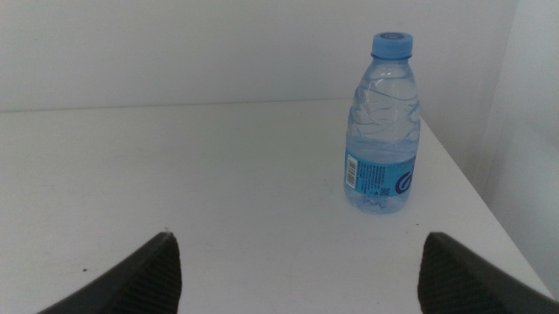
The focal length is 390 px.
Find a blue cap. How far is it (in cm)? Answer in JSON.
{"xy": [393, 43], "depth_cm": 30.7}
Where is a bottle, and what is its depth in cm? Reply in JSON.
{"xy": [383, 120], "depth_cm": 34.0}
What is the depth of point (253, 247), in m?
0.358
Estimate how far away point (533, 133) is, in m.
0.529
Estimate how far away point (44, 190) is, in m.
0.443
